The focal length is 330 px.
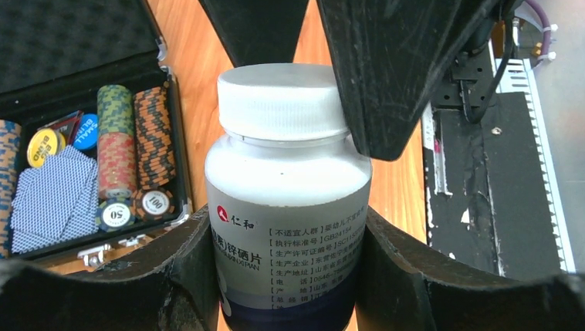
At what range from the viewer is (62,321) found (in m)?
0.041

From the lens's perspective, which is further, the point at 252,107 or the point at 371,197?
the point at 371,197

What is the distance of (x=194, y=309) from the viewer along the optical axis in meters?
0.086

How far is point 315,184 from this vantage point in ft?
0.264

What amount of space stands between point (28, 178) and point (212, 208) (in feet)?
1.314

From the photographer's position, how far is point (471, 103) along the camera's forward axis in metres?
0.377

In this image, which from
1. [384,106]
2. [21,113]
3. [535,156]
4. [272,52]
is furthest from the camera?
[21,113]

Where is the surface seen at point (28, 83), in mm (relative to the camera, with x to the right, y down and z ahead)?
(-332, -103, 413)

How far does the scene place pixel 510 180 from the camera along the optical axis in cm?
34.3

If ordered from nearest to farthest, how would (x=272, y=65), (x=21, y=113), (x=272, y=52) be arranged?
1. (x=272, y=65)
2. (x=272, y=52)
3. (x=21, y=113)

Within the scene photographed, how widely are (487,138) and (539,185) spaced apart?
68mm

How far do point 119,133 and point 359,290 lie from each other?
1.132 ft

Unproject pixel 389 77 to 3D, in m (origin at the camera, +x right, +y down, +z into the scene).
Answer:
(0.021, -0.019, 0.072)

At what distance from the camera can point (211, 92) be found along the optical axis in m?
0.431

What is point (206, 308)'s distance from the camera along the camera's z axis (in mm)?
99

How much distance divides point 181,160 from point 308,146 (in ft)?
1.008

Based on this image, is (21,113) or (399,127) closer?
(399,127)

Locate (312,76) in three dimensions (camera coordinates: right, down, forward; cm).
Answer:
(0.5, -2.3, 8.6)

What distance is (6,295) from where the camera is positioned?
0.033 meters

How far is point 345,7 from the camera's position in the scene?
63mm

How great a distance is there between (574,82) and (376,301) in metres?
0.434

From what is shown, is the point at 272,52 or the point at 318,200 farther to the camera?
the point at 272,52
